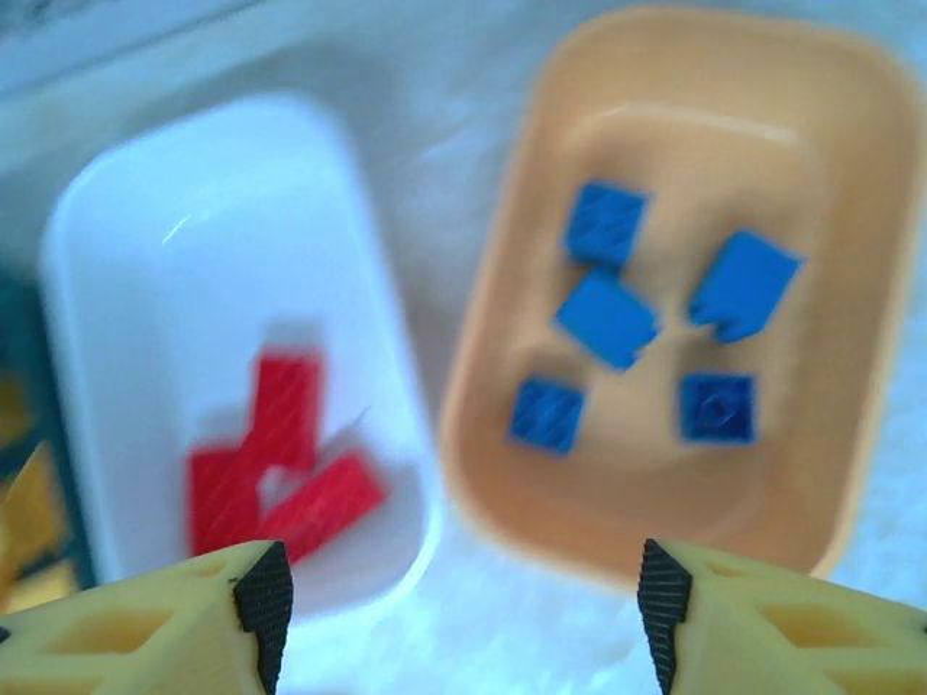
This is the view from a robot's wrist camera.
Question: A tight bounding box around the red lego at (342, 493) must grow to also include the blue brick at (745, 283). Which side edge has to be pushed outward, the left or right one?
Answer: right

Question: Reading the scene left to right like a line of text, which comes first, the red lego at (342, 493) or the blue brick at (745, 283)?
Answer: the red lego

Question: Suppose the image is cut down the middle and the two halves trade places. Would the part of the white container at (217, 235) then sit in the right-hand half?
Answer: yes

